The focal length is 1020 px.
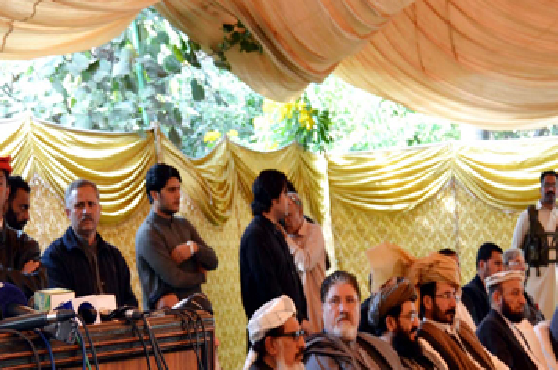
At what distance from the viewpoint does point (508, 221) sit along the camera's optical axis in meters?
11.6

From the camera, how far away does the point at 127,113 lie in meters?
7.87

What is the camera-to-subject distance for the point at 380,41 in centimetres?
680

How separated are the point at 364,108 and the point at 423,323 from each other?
1085 cm

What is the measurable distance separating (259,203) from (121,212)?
5.57 ft

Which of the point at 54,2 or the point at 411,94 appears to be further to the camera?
the point at 411,94

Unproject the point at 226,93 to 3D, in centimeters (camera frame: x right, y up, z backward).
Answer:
(-70, 122, -1365)

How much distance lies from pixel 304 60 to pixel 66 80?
3395 mm

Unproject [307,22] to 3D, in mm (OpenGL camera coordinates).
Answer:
(150, 856, -5459)

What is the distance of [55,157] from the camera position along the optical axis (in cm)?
670

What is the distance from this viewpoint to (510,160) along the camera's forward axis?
37.9ft

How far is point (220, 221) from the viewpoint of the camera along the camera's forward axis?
8.44 meters

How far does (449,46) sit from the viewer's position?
23.0 ft

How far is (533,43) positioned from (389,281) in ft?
8.09

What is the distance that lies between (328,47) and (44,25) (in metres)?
2.31

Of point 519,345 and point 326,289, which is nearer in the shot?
point 326,289

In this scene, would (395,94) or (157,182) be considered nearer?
(157,182)

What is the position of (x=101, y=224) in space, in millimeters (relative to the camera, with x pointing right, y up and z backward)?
(-1234, -276, -6995)

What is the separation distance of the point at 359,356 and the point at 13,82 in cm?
577

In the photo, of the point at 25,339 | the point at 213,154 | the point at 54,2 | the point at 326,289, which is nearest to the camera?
the point at 25,339

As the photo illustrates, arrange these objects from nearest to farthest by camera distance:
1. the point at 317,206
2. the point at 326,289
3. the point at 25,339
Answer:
the point at 25,339 → the point at 326,289 → the point at 317,206

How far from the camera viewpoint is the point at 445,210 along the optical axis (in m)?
11.7

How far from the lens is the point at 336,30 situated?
5550 millimetres
